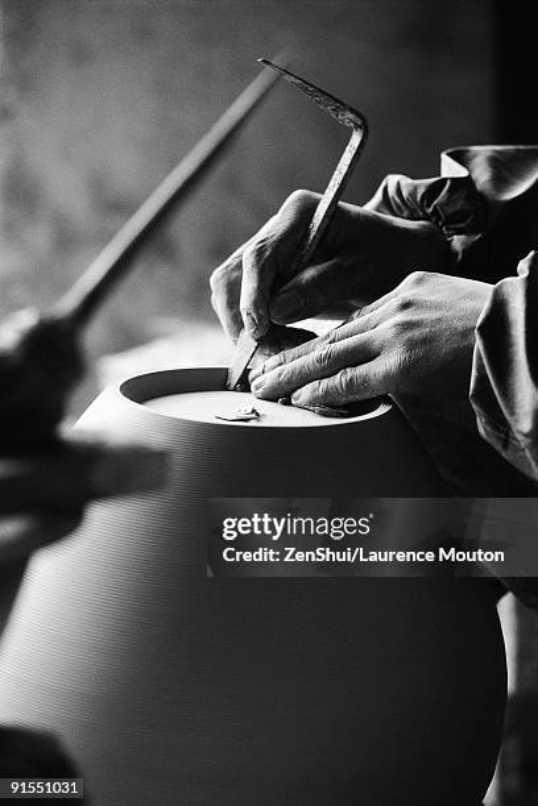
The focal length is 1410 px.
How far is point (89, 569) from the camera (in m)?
0.79
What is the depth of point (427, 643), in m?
0.81
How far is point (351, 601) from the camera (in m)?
0.79
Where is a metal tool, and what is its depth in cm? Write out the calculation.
Position in the image: (322, 207)
Opposite edges: (238, 386), (343, 102)
Span in pixels = sqrt((343 - 238)^2 + (386 - 102)^2) = 303 px
True span: about 19.5 cm
Depth = focal length * true span / span in pixels = 1410 * 19.5 / 303 = 90.7 cm
